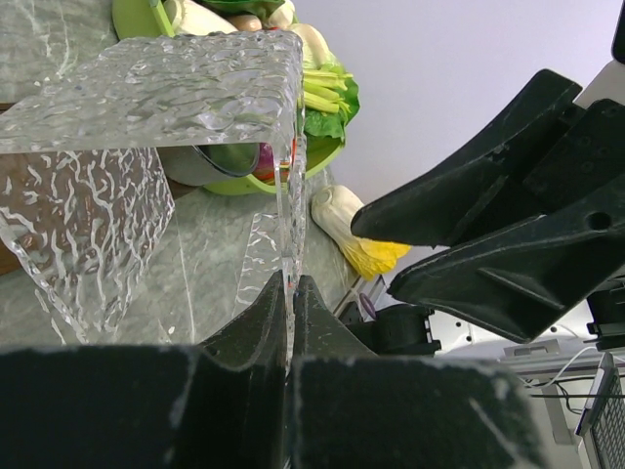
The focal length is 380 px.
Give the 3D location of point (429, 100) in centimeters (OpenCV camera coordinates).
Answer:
(22.1, -25.6, 71.2)

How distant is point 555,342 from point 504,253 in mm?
749

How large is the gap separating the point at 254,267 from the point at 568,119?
1.179ft

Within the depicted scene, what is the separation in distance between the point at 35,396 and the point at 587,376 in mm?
864

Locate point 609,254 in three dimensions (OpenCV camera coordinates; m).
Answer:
(0.120, 0.007, 0.152)

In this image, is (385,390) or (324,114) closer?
(385,390)

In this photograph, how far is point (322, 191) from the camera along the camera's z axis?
2.090 ft

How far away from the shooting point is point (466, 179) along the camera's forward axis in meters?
0.18

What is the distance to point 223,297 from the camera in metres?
0.41

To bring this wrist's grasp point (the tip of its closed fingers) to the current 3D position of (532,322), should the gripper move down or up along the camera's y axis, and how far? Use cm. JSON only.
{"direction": "down", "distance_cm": 2.1}

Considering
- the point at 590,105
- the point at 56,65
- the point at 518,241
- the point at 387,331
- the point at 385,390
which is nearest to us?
the point at 385,390

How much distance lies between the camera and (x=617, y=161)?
162 mm

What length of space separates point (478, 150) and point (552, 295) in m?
0.07

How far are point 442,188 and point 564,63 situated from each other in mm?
622

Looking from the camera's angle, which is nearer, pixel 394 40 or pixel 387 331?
pixel 387 331

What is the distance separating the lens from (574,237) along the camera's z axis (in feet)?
0.46

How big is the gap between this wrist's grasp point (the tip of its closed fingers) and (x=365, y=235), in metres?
0.05

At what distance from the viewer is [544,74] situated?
7.17 inches

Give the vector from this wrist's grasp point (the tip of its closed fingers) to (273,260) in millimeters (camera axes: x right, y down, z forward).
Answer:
(-42, 13, 348)

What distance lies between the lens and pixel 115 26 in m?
0.37

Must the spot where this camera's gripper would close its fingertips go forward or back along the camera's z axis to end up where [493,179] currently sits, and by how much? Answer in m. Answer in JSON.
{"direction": "forward", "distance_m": 0.040}

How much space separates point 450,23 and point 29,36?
24.82 inches

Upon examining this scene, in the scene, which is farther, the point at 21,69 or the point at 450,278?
the point at 21,69

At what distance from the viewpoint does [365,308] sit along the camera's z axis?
709 mm

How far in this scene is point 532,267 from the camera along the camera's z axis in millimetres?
159

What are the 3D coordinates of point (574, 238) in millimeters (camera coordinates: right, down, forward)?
(98, 1, 141)

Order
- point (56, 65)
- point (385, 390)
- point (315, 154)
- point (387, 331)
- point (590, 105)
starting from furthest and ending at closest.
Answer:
point (315, 154)
point (387, 331)
point (56, 65)
point (590, 105)
point (385, 390)
